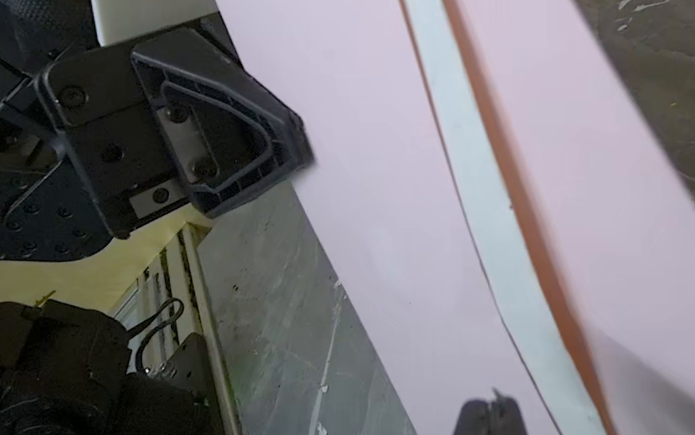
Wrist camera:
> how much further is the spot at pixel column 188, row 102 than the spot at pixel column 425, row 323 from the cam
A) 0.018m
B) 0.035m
B
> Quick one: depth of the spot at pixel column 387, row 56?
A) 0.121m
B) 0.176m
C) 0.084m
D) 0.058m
A
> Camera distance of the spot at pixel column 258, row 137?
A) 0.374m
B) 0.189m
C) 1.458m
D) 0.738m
B
